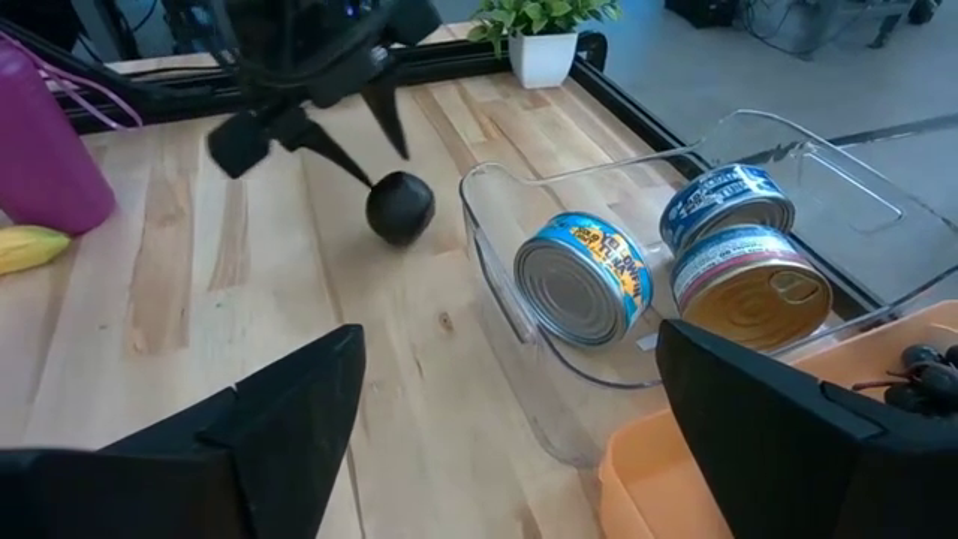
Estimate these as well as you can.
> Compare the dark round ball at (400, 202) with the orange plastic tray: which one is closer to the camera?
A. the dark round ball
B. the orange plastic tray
B
